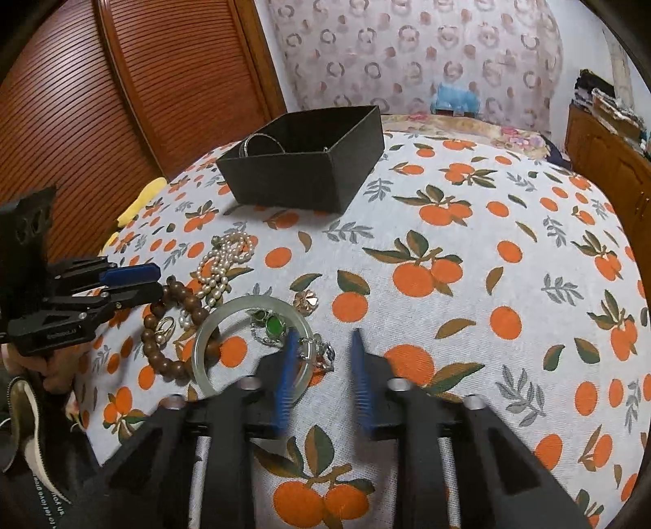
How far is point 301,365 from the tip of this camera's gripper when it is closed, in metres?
0.018

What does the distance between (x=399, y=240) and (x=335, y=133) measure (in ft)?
0.575

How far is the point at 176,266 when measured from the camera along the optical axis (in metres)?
0.215

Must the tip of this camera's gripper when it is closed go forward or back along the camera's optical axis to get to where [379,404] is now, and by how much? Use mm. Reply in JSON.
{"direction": "back", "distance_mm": 58}

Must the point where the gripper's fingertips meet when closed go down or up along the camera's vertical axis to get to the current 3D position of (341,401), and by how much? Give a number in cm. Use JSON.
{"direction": "down", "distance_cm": 2.6}

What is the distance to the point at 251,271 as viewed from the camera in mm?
184

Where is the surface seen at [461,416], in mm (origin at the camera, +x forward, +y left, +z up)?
(61, -43, -45)

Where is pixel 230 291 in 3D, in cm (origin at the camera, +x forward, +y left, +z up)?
(17.6, 6.9, -1.3)

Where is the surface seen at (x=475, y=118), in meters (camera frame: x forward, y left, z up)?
(1.327, -1.114, 1.145)

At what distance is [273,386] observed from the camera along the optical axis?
0.081 m

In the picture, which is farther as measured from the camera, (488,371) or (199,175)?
(199,175)

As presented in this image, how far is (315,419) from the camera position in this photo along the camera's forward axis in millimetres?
109

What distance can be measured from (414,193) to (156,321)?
0.796 feet

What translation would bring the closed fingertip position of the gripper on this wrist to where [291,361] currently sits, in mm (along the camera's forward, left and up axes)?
(-33, 14, 2)

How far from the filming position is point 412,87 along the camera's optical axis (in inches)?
57.54

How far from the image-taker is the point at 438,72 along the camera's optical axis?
1.272 metres

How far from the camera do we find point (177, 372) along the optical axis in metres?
0.131

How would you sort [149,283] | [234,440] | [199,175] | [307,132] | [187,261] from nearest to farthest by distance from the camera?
[234,440]
[149,283]
[187,261]
[307,132]
[199,175]

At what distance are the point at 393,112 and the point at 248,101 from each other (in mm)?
1254

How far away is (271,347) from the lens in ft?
0.461

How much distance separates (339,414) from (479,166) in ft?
0.848

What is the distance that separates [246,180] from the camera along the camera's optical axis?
216 millimetres

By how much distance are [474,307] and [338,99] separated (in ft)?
7.443

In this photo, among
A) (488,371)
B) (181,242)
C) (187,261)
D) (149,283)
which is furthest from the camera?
(181,242)

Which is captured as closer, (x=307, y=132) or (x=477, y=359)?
(x=477, y=359)

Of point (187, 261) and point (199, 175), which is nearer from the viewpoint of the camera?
point (187, 261)

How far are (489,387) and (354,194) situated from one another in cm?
18.0
